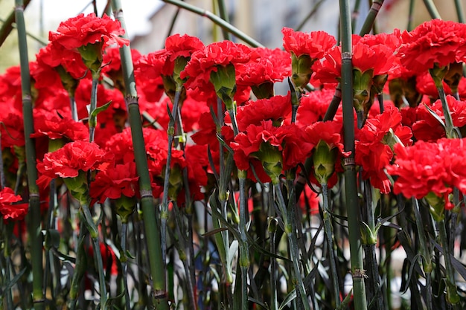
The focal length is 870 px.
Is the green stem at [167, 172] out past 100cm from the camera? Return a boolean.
False

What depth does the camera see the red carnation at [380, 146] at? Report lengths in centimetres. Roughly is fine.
67

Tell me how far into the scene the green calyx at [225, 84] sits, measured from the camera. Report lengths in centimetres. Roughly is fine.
72

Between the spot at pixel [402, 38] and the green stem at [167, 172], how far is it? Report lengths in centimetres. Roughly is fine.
23

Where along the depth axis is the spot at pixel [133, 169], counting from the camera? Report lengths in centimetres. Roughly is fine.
78

